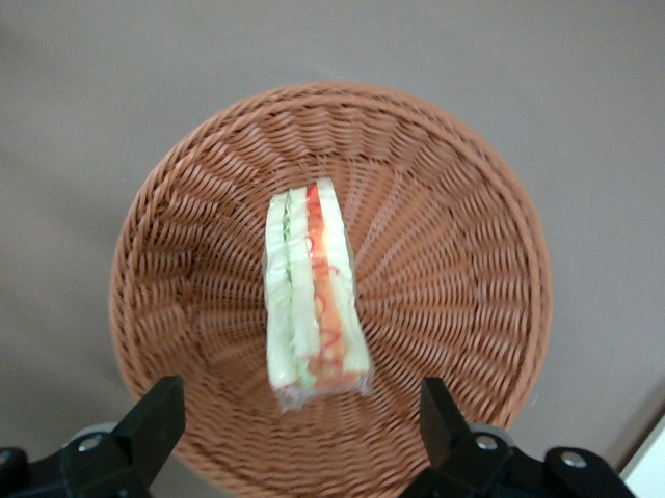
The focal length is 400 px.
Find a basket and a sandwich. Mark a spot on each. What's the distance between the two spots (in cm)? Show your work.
Basket: at (198, 208), depth ≈ 28.5 cm
Sandwich: at (314, 297), depth ≈ 21.4 cm
Offset in the image plane ≈ 10.2 cm
Depth offset = 28.5 - 21.4 = 7.1 cm
Distance = √(offset in the image plane² + depth offset²) = √(10.2² + 7.1²) = 12.4 cm
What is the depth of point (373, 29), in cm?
29.6
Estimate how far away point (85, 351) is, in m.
0.318
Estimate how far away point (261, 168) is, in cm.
29.1
